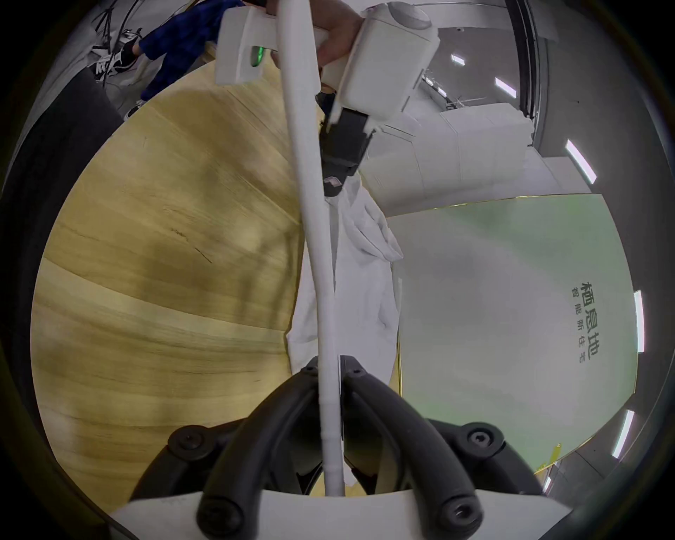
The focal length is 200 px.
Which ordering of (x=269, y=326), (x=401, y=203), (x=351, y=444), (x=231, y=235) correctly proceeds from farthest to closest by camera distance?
(x=401, y=203), (x=269, y=326), (x=231, y=235), (x=351, y=444)

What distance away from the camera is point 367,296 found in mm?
393

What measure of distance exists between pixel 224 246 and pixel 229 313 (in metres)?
0.053

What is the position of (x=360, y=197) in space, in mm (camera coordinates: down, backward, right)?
(-153, -401, 49)

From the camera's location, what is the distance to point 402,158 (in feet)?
1.873

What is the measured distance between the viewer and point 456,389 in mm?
489

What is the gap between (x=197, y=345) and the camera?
10.7 centimetres

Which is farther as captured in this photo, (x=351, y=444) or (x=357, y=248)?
(x=357, y=248)

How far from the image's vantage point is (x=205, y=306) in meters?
0.120

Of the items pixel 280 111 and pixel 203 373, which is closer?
pixel 203 373

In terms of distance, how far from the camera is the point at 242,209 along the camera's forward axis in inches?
6.42

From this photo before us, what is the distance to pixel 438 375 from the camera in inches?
20.80

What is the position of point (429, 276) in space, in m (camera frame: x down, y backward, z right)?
(0.019, -0.644, 0.315)

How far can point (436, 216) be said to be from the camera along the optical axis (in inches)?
27.39

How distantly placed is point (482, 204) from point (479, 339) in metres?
0.512

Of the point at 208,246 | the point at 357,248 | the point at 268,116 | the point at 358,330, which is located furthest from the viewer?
the point at 357,248

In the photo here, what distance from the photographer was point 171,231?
0.102 meters

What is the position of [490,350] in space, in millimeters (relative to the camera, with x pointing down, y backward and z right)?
(256, -487, 490)

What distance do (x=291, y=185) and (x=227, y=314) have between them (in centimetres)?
18.0

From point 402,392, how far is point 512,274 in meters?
0.552

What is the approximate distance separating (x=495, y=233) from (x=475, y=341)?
0.398 metres

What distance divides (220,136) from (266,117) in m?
0.099

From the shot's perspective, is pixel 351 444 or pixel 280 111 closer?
pixel 351 444
